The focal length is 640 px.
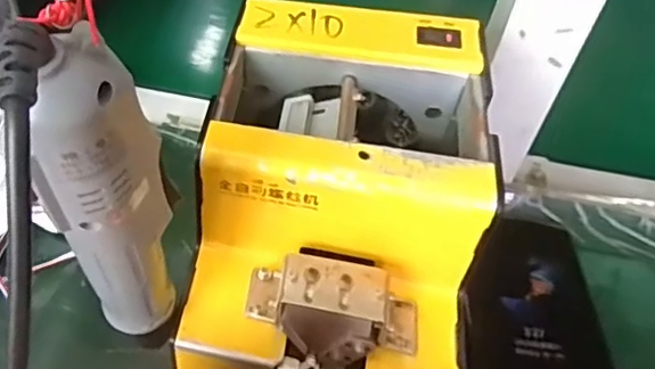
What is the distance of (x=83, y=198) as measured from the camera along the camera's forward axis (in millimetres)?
186

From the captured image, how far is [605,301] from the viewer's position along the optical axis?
43.9cm

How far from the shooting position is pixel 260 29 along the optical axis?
1.102 feet

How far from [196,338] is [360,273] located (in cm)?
7.9

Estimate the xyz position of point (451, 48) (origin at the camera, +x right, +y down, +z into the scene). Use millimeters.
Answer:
(58, -69, 341)

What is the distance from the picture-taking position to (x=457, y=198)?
285 millimetres

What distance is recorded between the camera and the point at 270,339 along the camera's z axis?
0.30 metres

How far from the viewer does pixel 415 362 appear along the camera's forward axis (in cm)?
30.8

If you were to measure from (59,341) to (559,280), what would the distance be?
0.30 meters

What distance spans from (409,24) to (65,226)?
0.22m

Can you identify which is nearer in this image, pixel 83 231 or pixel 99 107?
pixel 99 107

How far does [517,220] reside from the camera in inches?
17.90

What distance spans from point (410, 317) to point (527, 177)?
206mm

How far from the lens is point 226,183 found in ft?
0.95

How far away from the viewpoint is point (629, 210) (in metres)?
0.47

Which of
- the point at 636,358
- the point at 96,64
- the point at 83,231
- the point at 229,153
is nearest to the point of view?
the point at 96,64

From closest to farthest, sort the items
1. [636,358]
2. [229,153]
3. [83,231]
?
[83,231] → [229,153] → [636,358]

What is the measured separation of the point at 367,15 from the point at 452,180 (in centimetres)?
10.8

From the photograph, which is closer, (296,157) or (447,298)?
(296,157)

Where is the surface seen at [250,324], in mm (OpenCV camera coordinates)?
(-38, 63, 303)

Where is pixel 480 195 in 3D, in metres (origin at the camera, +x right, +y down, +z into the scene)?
(0.057, 0.003, 0.286)

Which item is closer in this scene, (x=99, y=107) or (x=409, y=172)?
(x=99, y=107)

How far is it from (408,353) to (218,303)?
8.5 centimetres
